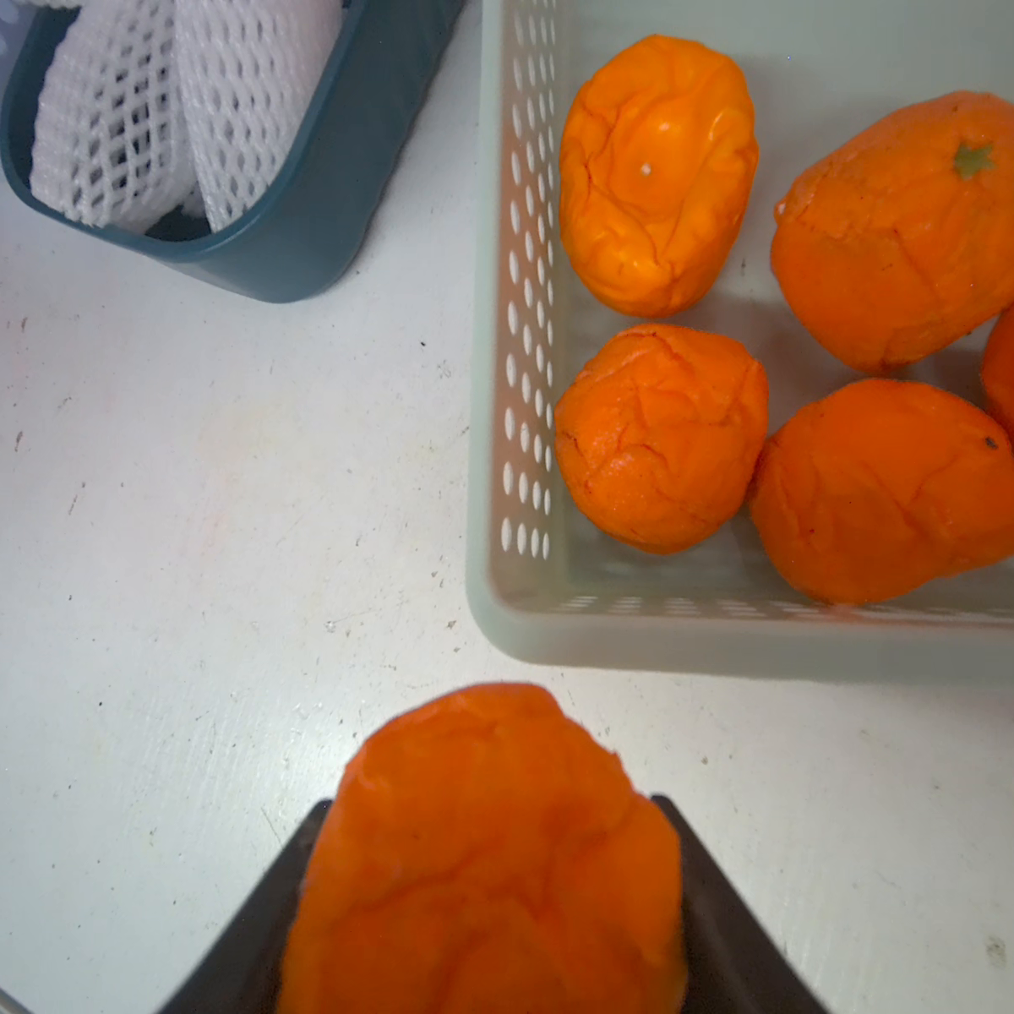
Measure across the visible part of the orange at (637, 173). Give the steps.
Real span ≈ 6.0 cm
Edge pixels: (561, 157), (748, 196)
Span in pixels = √((748 − 561)² + (196 − 157)²) = 191 px
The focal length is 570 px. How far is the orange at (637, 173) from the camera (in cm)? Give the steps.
Distance from the camera = focal length × real span / span in pixels = 570 × 6.0 / 191 = 17.9 cm
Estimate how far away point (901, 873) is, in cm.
18.1
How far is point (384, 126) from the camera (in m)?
0.241
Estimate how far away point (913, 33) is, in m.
0.210
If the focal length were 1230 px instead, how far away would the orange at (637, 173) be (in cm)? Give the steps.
Distance from the camera = focal length × real span / span in pixels = 1230 × 6.0 / 191 = 38.6 cm
